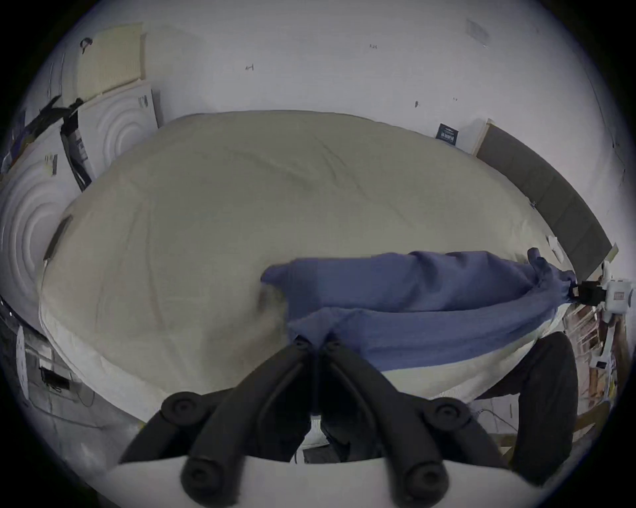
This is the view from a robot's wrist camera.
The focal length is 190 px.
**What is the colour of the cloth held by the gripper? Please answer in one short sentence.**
The cloth is blue.

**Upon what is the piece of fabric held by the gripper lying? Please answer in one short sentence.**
The fabric is lying on the bed.

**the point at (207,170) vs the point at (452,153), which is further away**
The point at (452,153)

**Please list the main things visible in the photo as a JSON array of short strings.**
["bed", "cloth", "robot gripper", "headboard", "front-loading machines", "wall"]

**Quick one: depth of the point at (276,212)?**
About 0.246 meters

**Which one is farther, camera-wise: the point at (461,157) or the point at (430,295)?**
The point at (461,157)

